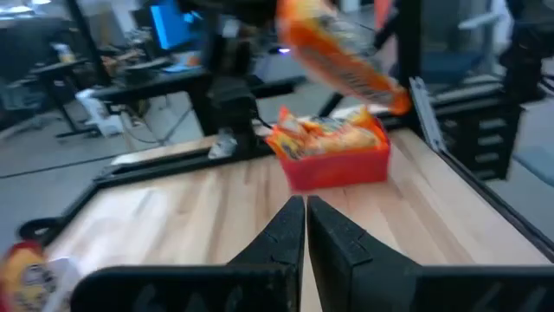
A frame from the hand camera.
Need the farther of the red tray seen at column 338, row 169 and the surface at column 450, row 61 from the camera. surface at column 450, row 61
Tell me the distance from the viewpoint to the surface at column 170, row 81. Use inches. 37.7
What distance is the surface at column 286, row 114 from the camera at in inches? 20.6
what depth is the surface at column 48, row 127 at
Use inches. 193.5
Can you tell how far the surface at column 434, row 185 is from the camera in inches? 17.0
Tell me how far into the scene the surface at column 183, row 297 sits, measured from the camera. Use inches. 1.4
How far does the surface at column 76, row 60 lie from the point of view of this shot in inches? 154.0
